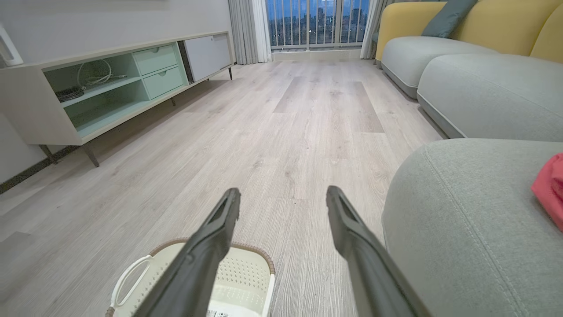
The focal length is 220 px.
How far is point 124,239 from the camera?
76.1cm

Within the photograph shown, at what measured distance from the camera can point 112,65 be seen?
1381 mm

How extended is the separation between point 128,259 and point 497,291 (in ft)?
2.853

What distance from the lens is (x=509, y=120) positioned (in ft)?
2.342

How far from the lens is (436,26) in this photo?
2131 millimetres

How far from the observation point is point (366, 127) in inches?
54.22

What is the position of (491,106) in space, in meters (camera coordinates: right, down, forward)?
(0.792, -0.201, 0.808)

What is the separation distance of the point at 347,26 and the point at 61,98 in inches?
153.11

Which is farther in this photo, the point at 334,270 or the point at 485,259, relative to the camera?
the point at 334,270

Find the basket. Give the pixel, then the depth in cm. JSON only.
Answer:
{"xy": [240, 273], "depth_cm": 54.3}

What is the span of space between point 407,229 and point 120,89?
1840 millimetres

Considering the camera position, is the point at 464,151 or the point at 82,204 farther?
the point at 82,204

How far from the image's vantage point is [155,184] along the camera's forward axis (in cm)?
102.1

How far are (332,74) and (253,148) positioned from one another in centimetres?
191.5

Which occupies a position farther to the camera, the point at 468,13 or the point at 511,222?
the point at 468,13

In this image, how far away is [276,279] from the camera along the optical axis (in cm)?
60.2

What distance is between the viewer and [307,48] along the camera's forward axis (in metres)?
3.874

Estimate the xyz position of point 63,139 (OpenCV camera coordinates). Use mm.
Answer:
(-1074, -99, 1054)
